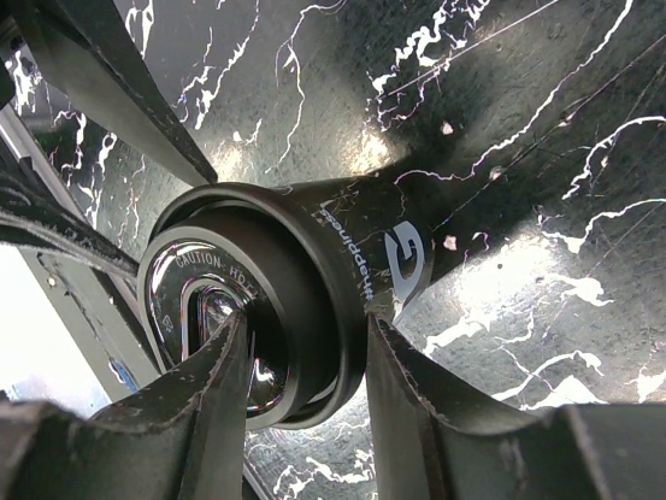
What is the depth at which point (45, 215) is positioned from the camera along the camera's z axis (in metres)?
0.134

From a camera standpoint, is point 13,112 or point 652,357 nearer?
point 652,357

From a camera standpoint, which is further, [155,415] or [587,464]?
[155,415]

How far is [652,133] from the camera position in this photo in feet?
0.515

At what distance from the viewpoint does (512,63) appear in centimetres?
17.5

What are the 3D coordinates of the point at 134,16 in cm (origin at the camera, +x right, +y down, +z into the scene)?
(-12.5, -14.7, 29.2)

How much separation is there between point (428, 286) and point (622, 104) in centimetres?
10.4

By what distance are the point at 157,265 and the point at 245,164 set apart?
0.131 metres

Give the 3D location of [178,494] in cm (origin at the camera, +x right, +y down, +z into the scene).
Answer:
(-2.0, 3.1, 5.9)

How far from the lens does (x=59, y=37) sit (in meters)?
0.134

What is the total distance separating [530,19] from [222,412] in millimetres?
165

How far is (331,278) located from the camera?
0.131 metres

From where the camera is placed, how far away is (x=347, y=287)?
0.132m

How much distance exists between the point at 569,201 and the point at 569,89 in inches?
1.56

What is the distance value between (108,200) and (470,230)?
0.983 feet

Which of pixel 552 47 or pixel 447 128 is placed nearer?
pixel 552 47

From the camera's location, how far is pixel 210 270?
0.468 feet

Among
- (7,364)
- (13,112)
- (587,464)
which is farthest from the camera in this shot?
(7,364)

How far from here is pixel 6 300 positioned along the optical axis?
2.002 ft

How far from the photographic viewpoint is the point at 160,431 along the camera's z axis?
0.180ft

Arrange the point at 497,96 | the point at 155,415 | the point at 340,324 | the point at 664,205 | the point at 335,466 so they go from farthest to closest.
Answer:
1. the point at 335,466
2. the point at 497,96
3. the point at 664,205
4. the point at 340,324
5. the point at 155,415

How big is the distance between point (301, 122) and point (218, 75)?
6.4 centimetres

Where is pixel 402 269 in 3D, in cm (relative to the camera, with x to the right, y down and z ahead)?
(2.5, 0.7, 17.2)
